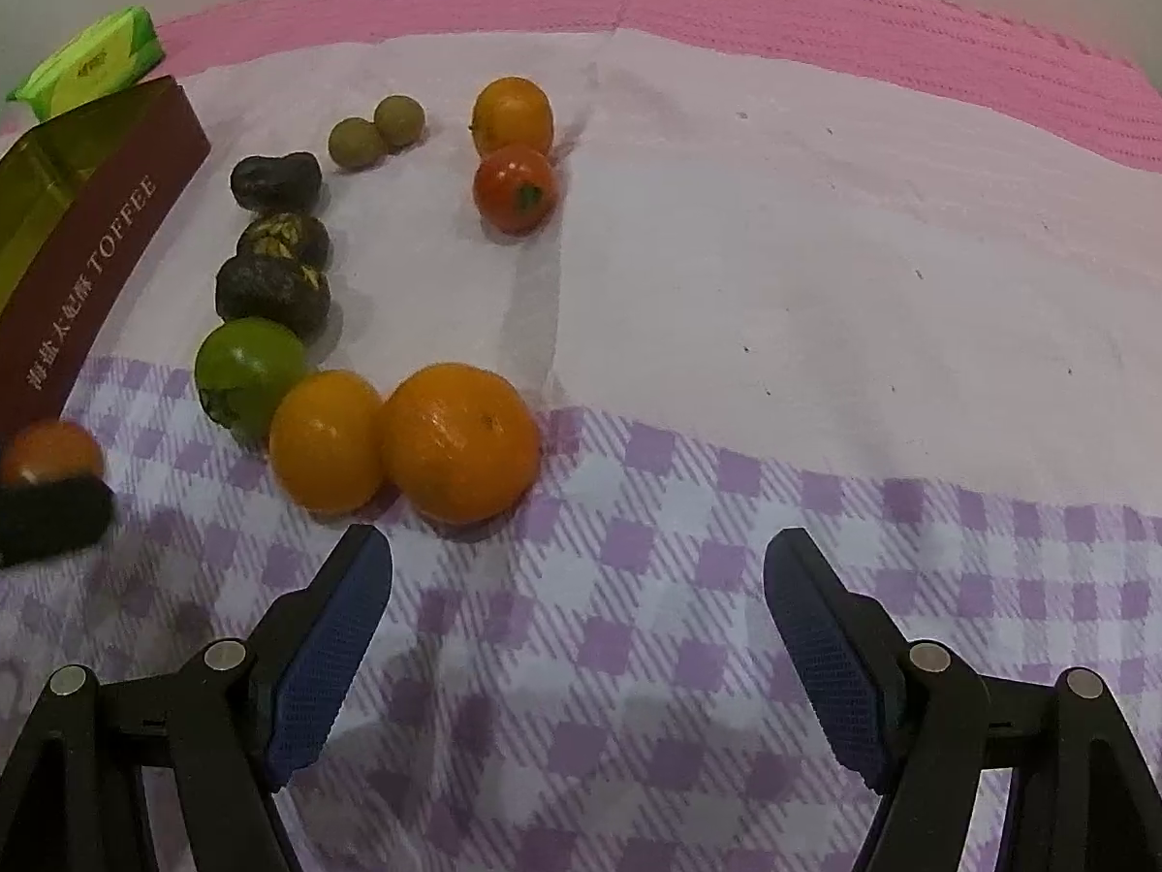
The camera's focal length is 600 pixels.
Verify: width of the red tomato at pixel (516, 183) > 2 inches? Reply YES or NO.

NO.

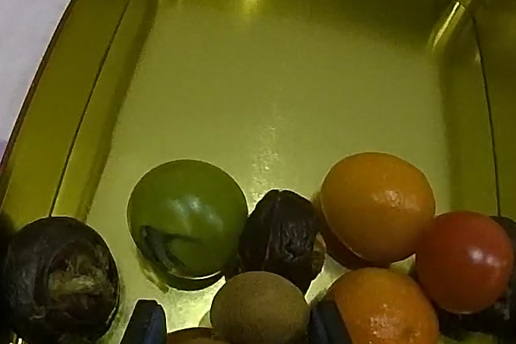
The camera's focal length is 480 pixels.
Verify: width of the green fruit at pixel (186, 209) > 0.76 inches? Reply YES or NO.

YES.

